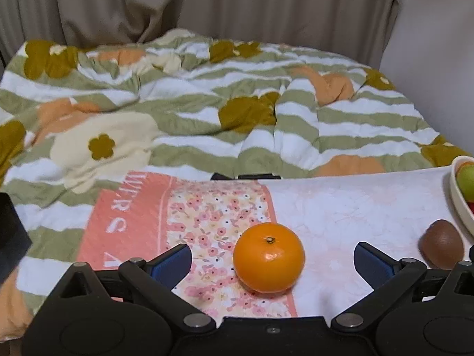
To place the pink floral cloth at (x=343, y=209) at the orange at (x=269, y=257), which direction across the image would it travel, left or right?
[A] left
[B] right
[A]
In terms of width, is the orange at (x=269, y=257) smaller than 10 cm?
[A] Yes
[B] No
[A]
Toward the orange at (x=269, y=257): does the pink floral cloth at (x=343, y=209) go closer to the camera or farther from the camera?
[A] farther
[B] closer
[B]
